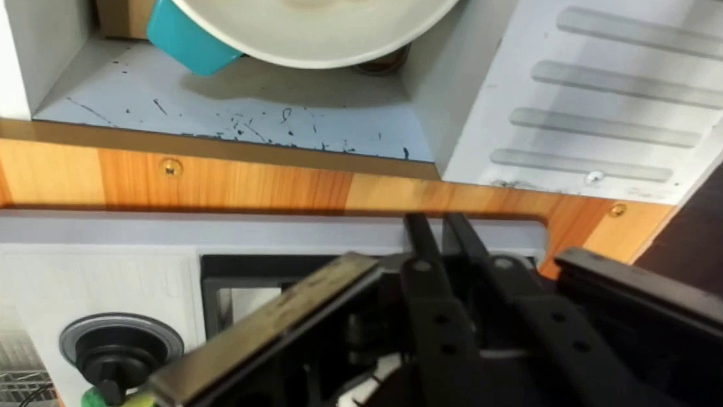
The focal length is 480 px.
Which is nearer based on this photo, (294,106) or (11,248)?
(11,248)

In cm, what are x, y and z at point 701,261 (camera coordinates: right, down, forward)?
(14.6, 2.5, 20.4)

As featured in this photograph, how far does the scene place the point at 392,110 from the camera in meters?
0.225

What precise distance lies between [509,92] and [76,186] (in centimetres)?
15.8

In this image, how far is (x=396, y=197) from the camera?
7.64 inches

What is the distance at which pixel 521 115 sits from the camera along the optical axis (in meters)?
0.174

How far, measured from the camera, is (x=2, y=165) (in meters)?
0.163

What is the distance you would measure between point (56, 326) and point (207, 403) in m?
0.153

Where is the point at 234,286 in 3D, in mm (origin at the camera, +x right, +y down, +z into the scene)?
(-48, 31, 181)

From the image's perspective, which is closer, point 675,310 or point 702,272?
point 675,310

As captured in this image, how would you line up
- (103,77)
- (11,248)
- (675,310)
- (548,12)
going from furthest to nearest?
(103,77) → (11,248) → (548,12) → (675,310)

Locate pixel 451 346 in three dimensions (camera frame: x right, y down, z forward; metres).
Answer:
(0.017, 0.026, 0.089)

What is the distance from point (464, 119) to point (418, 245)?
2.40 inches

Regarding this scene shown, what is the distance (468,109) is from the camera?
0.174 m

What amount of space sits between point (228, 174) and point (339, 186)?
0.042 meters

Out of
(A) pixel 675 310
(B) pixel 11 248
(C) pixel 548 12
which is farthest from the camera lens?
(B) pixel 11 248

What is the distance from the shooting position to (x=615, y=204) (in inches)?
8.34

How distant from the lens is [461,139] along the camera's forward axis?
0.179m

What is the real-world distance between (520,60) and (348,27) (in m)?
0.066

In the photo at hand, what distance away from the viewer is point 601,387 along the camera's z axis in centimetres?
7.8

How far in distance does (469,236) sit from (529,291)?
0.108 ft

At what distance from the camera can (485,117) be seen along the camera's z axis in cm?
17.4
